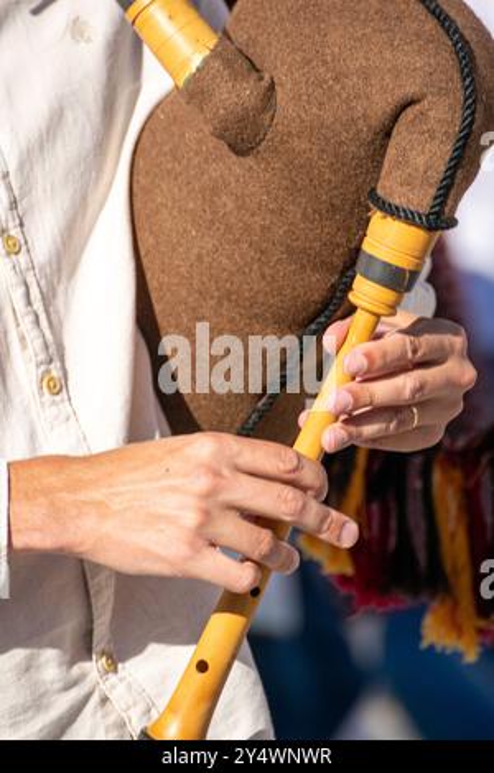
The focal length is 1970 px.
The camera's distance to the black braided cord at (287, 369) comes out to 1.00 metres.
In this photo, of the fringed tassel at (456, 568) and the spot at pixel (121, 382), the more distant one is the fringed tassel at (456, 568).
The nearer to the camera, of the spot at pixel (172, 397) and the spot at pixel (473, 56), is the spot at pixel (473, 56).
From the look of it, the spot at pixel (229, 247) is 0.96 metres from the camera.
